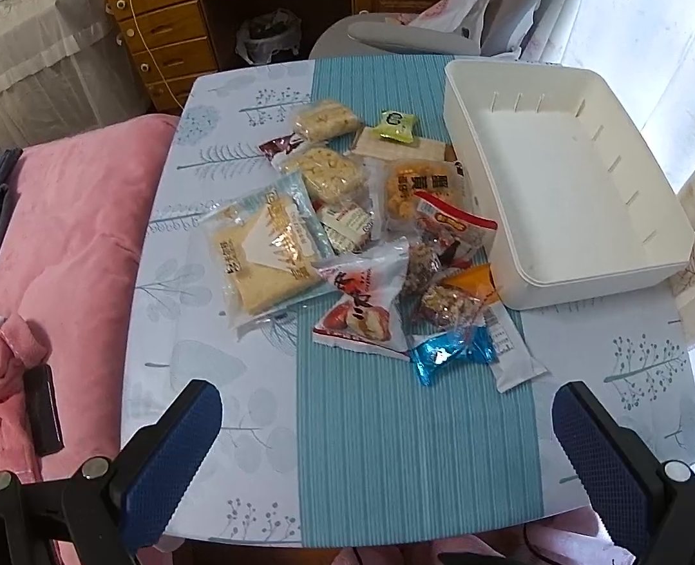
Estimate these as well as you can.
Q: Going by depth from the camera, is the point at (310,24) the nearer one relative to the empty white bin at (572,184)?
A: no
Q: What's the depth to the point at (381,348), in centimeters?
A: Looks like 38.3 cm.
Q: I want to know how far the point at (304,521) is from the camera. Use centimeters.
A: It's roughly 32.3 cm from the lens.
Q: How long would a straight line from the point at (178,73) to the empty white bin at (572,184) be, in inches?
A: ~55.2 in
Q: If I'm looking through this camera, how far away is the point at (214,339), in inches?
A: It's about 15.8 in away.
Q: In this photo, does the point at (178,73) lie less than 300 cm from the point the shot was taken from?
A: yes
